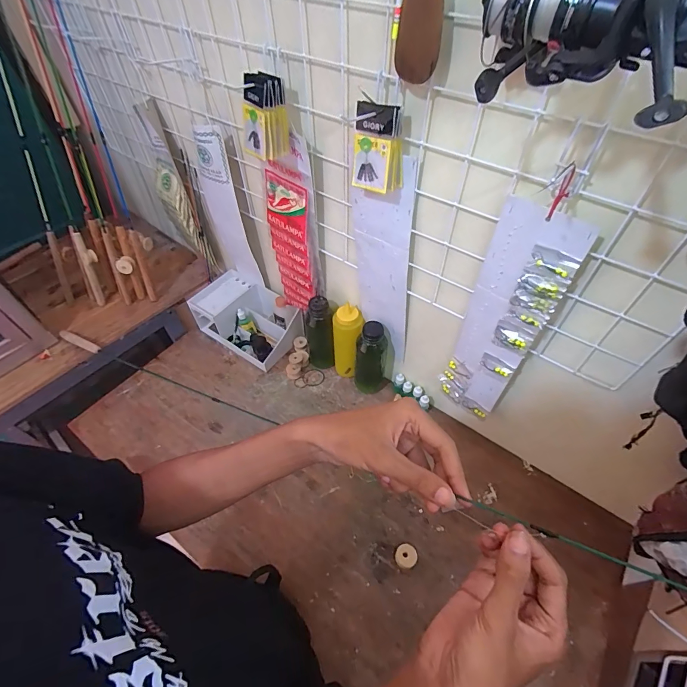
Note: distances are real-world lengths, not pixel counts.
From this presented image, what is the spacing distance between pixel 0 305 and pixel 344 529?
760mm

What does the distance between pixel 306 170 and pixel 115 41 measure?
42.7 cm

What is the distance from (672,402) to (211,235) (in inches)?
35.60

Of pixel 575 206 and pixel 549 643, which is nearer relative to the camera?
pixel 549 643

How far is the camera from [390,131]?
44.3cm

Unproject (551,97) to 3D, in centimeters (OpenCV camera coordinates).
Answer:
(19.3, -22.9, 34.8)

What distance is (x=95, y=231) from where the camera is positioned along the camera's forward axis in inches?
32.00

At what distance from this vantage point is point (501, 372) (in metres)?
0.57

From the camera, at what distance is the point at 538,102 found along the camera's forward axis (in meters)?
0.36

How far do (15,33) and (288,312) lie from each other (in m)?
0.76

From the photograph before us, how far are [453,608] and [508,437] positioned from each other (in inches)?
18.31

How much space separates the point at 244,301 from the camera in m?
0.87

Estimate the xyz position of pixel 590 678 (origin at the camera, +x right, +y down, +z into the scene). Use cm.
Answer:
(34.3, 46.6, 52.8)

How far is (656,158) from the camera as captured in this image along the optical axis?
0.33 meters

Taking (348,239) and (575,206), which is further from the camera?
(348,239)

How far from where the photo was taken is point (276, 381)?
33.89 inches

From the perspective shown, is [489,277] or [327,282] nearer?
[489,277]

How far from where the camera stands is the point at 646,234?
14.56 inches

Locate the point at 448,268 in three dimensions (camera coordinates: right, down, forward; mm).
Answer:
(152, -110, 546)

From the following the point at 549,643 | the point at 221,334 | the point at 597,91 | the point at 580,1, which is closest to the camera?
the point at 580,1

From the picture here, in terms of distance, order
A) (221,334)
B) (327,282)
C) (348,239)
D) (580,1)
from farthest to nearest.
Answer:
(221,334), (327,282), (348,239), (580,1)

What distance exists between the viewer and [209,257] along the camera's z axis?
94.9cm

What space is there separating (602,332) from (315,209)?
1.459 ft
